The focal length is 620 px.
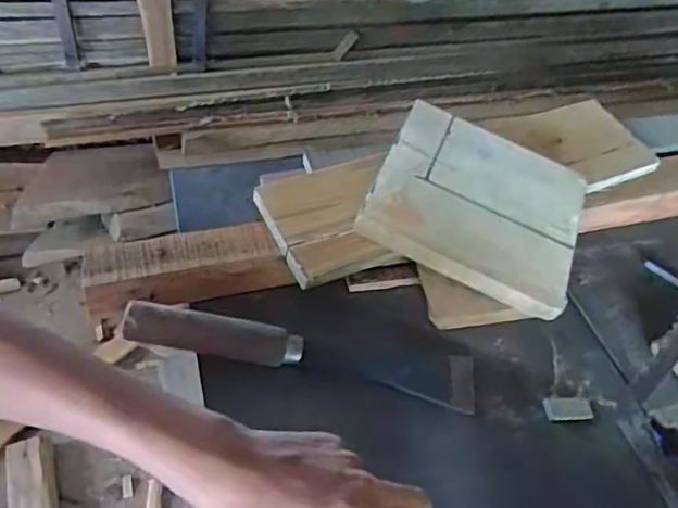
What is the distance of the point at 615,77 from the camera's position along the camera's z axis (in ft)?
5.151

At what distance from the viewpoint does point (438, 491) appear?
41.8 cm

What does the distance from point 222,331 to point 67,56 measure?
124.8cm

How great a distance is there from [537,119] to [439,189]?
0.604ft

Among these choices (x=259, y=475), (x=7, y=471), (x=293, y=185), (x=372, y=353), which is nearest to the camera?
(x=259, y=475)

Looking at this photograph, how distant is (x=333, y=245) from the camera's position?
1.672 feet

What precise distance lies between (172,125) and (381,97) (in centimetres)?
49.7

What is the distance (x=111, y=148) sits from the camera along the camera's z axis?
175.7cm

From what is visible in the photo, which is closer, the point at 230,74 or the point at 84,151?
the point at 230,74

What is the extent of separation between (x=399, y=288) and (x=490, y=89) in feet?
3.853

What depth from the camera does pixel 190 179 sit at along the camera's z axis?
0.639m

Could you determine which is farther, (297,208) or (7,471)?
(7,471)

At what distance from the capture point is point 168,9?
1.437 m

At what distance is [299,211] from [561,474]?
0.283m

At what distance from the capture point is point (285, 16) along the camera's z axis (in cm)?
147.9

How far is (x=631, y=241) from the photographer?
1.985 ft

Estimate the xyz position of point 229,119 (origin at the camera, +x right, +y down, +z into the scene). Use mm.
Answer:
(-252, -310, 1441)

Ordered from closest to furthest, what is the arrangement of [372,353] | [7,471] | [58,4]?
[372,353] → [7,471] → [58,4]

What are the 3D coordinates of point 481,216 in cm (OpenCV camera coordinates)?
(11.7, -3.1, 50.9)

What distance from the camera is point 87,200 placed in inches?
55.16

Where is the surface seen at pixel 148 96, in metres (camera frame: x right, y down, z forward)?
(-0.429, -0.356, 1.405)

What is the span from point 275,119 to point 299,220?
3.225ft

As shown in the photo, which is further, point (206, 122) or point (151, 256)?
point (206, 122)
